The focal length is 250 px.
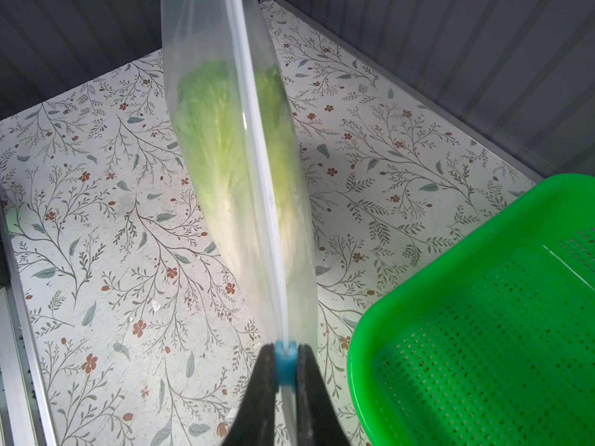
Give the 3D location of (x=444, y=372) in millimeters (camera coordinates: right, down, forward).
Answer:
(168, 161, 299)

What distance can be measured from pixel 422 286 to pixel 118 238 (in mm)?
413

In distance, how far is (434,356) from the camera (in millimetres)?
306

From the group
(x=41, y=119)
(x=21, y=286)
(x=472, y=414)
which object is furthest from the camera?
(x=41, y=119)

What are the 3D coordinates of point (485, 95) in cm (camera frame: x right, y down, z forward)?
(32.5, -20.7, 44.2)

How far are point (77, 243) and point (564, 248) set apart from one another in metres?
0.682

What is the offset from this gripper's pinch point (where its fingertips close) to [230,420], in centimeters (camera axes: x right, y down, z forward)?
(-7.1, 15.8, 18.5)

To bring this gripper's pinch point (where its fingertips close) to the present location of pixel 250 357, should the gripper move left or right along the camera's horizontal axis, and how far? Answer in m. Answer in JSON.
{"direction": "left", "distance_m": 0.054}

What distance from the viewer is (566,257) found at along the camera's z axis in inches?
13.51

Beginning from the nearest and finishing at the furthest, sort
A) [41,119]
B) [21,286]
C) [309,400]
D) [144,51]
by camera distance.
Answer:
[309,400], [21,286], [41,119], [144,51]

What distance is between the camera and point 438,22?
0.434 metres

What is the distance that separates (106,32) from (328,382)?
2.511 ft

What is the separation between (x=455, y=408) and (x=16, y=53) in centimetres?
90.0

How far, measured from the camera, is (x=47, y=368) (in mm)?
298

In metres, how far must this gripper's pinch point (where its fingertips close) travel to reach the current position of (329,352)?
0.240

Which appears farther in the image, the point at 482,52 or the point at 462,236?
the point at 482,52

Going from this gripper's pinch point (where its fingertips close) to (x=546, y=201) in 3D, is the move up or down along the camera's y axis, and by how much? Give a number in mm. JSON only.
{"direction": "up", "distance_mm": 72}

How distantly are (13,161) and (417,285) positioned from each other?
67.8 centimetres

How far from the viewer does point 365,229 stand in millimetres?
378

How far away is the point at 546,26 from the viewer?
342 mm

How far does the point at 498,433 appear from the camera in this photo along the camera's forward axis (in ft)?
0.906

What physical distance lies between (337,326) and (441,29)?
1.619 feet

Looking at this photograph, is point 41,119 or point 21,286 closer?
point 21,286

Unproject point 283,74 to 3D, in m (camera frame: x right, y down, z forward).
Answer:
(-0.032, -0.298, 0.526)

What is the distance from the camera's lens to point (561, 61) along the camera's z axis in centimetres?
34.9

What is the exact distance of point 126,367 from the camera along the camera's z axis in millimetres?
300
